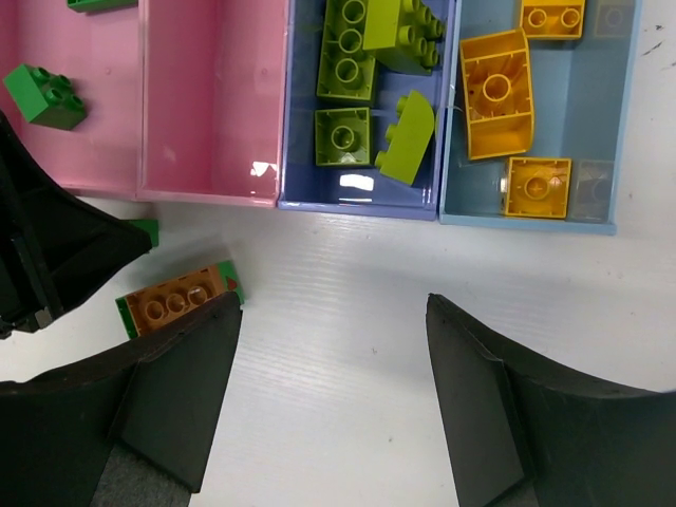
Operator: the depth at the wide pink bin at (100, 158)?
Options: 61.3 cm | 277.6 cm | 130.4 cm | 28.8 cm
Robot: 28.8 cm
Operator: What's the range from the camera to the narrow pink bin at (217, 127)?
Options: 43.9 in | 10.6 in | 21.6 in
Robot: 10.6 in
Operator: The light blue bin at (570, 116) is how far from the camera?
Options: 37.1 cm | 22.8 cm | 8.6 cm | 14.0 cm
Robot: 22.8 cm
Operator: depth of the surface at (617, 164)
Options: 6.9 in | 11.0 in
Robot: 6.9 in
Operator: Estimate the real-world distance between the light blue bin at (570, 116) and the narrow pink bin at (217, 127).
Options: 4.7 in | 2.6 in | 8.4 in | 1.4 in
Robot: 8.4 in
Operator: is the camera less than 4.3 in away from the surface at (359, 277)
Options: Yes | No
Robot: No
